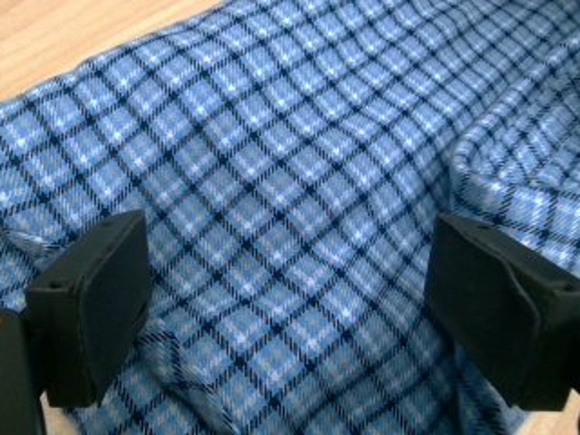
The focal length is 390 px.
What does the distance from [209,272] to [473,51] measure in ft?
0.436

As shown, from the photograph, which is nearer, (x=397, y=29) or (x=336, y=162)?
(x=336, y=162)

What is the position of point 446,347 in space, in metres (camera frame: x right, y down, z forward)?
(0.042, 0.035, 0.110)

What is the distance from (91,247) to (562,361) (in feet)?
0.264

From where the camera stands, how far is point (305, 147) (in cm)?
12.2

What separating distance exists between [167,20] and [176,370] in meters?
0.128

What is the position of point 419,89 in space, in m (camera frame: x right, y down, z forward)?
(0.046, -0.045, 0.144)

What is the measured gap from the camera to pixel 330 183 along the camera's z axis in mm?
118

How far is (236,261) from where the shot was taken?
0.108 meters

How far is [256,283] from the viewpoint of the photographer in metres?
0.106

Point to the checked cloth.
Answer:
[280, 182]

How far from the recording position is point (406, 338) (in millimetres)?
108

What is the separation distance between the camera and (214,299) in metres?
0.103

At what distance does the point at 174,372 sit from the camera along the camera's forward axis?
9.1 cm

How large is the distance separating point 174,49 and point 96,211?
0.055m

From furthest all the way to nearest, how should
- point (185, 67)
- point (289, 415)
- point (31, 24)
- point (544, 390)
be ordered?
point (31, 24) > point (185, 67) > point (289, 415) > point (544, 390)

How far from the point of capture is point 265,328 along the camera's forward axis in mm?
98

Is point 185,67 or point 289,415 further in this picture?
point 185,67
